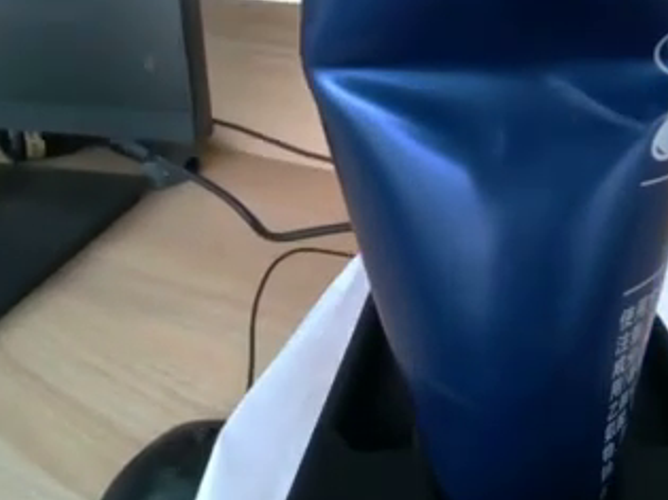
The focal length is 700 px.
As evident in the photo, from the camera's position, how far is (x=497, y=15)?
0.154 ft

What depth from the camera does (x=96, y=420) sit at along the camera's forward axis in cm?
35.4

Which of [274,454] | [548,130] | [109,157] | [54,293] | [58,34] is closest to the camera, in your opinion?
[548,130]

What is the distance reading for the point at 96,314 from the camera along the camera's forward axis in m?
0.42

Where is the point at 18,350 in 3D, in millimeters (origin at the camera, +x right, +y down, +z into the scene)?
(-168, 55, 406)

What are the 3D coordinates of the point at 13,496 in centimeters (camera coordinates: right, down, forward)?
(-13.7, 10.8, 32.4)

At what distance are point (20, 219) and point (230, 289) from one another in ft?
0.56

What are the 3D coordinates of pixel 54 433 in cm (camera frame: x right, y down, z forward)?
(-13.0, 8.8, 35.2)

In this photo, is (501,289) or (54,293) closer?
(501,289)

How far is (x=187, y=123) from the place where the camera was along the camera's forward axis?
13.45 inches

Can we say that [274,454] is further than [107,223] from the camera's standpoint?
No

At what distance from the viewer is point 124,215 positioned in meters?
0.51

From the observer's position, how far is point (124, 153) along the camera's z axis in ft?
1.83

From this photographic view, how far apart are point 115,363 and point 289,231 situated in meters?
0.13

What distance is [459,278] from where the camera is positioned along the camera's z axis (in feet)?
0.19

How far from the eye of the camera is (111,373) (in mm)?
380

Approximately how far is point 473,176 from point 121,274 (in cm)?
42.1

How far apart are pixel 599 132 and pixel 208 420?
0.969ft

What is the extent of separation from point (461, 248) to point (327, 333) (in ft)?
0.50

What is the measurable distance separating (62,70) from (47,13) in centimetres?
2.6

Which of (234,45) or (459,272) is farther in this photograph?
(234,45)

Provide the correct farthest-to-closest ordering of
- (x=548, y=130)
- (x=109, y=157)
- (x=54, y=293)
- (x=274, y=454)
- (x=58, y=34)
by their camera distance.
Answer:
(x=109, y=157) → (x=54, y=293) → (x=58, y=34) → (x=274, y=454) → (x=548, y=130)

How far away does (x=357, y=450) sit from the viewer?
0.08 metres
